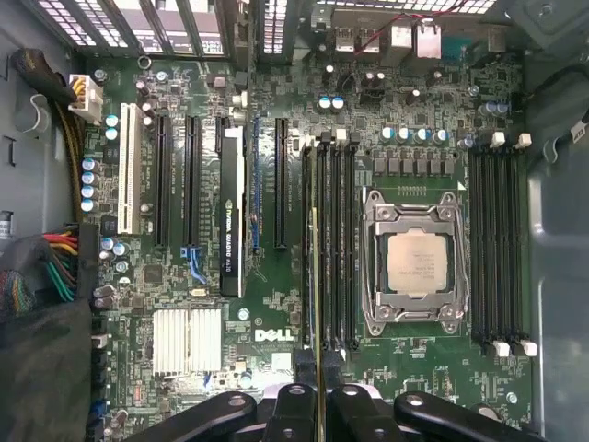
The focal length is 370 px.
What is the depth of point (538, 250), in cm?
26.4
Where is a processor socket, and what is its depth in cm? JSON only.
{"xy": [411, 250], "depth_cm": 25.6}
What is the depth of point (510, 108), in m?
0.275
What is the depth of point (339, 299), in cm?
25.5
